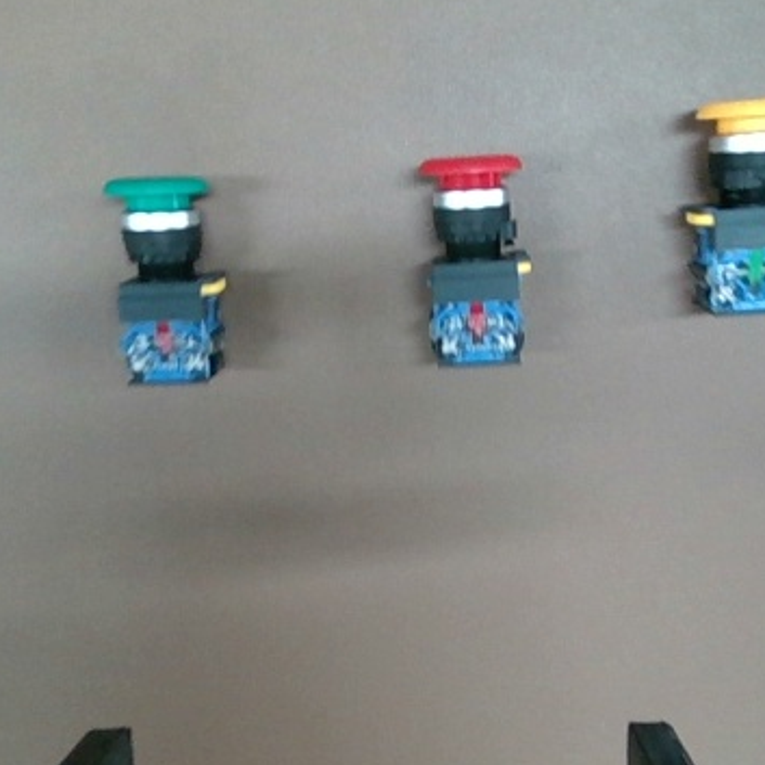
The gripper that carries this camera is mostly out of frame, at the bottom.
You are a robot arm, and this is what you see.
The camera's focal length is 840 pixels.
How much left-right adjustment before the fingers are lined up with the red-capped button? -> right by 20 millimetres
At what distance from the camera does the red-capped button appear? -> 300 millimetres
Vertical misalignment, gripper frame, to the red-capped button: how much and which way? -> up by 137 millimetres
